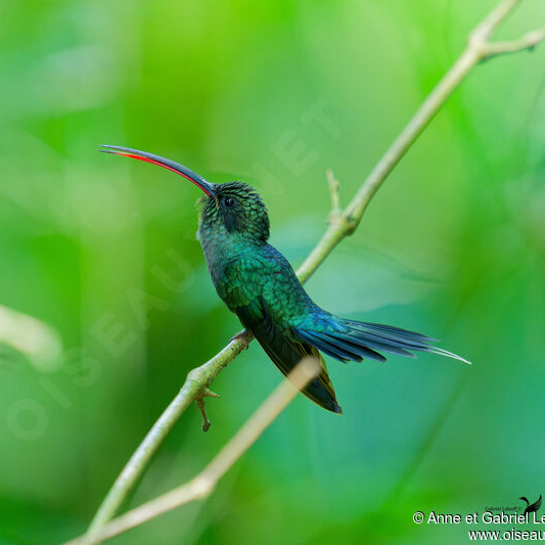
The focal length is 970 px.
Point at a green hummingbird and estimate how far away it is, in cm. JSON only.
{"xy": [279, 286], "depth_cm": 31.9}
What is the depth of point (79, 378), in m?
0.394
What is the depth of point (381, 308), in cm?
35.1
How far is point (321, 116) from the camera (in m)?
0.426
